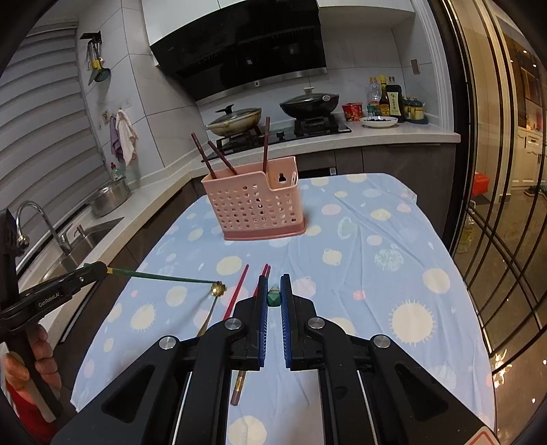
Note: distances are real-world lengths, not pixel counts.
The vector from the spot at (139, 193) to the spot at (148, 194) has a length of 15.4 centimetres.
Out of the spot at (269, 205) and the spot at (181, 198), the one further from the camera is the spot at (181, 198).
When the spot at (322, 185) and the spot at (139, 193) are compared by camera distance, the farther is the spot at (139, 193).
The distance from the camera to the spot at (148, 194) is 81.7 centimetres.
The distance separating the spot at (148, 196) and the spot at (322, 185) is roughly 71.6 centimetres.
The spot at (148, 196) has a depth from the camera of 79.5 centimetres.
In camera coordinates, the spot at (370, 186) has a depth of 51.9 centimetres.
